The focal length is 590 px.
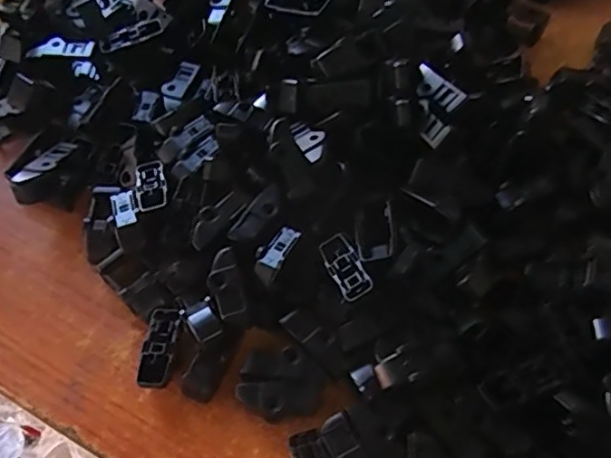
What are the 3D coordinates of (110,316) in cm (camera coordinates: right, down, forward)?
(-12.0, 5.4, 36.3)

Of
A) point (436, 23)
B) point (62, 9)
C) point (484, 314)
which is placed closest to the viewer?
point (484, 314)

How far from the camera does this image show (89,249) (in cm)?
37.7

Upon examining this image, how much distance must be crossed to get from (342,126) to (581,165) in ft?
0.509

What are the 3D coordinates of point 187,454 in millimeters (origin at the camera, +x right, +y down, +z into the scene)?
(-64, 122, 320)

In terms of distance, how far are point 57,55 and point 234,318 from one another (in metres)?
0.244

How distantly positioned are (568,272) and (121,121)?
0.315 metres

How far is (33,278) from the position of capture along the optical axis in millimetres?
382

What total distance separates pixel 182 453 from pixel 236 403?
0.127 feet

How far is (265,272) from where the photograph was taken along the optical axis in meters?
0.348

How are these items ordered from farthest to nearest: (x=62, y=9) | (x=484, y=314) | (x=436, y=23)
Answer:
(x=62, y=9) > (x=436, y=23) > (x=484, y=314)

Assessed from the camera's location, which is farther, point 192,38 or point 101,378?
point 192,38

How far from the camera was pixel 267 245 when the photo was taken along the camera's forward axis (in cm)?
35.1

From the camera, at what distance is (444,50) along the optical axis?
1.406 feet

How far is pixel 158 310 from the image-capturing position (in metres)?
0.355

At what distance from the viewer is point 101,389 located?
1.120 feet

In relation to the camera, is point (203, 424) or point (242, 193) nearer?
point (203, 424)

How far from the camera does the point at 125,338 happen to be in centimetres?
35.7

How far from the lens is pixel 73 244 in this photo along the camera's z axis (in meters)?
0.391

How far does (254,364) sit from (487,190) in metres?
0.175

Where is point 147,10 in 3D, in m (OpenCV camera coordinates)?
(-0.122, -0.169, 0.457)

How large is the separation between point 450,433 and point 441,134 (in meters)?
0.173
